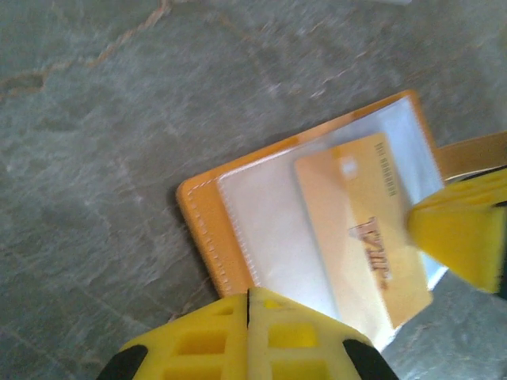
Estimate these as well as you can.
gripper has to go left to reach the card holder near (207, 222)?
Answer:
yes
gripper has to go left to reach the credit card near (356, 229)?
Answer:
no
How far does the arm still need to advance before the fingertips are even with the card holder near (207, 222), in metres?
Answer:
0.019 metres
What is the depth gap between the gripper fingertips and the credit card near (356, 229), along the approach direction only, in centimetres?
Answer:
4.4 centimetres
